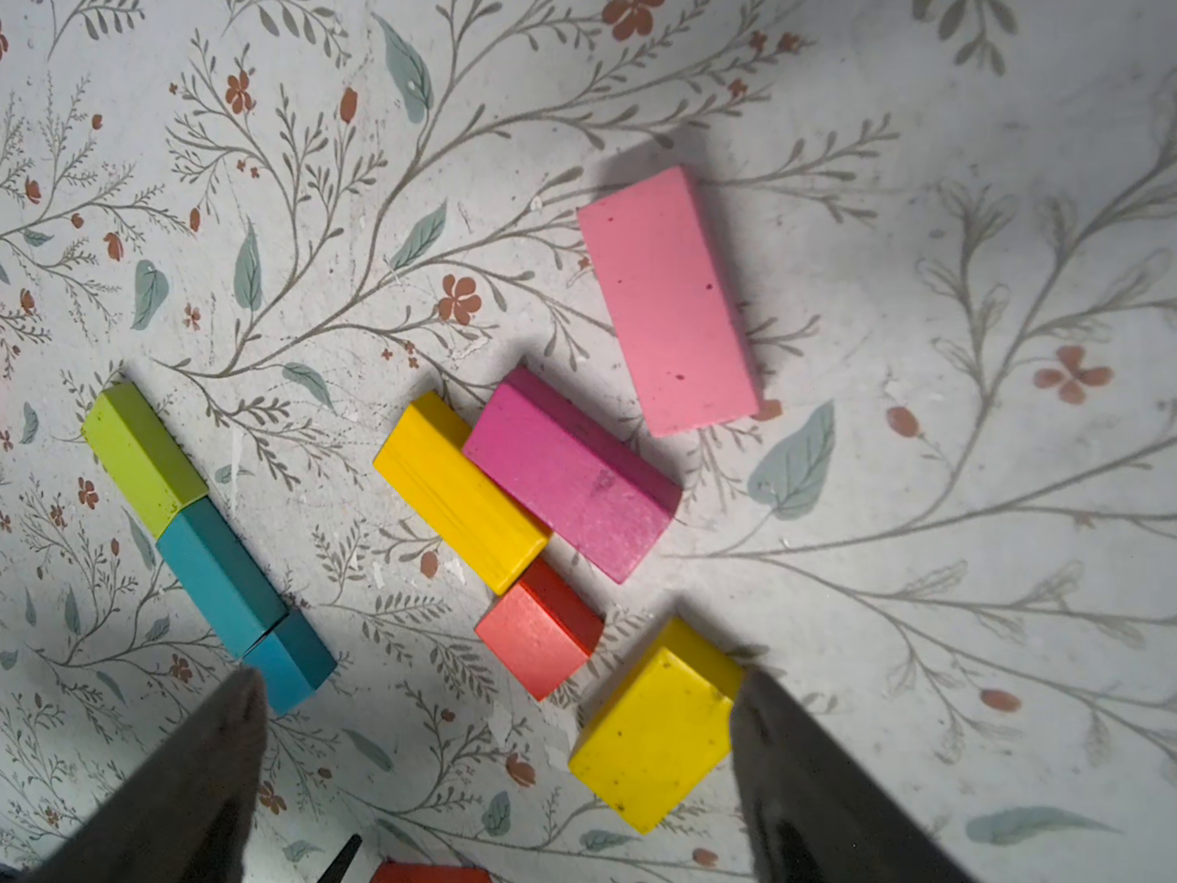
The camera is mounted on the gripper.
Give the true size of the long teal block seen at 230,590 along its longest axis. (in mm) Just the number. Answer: 59
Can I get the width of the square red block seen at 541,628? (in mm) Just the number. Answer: 33
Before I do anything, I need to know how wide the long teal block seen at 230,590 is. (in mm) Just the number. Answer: 32
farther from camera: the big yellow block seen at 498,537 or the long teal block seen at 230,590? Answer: long teal block
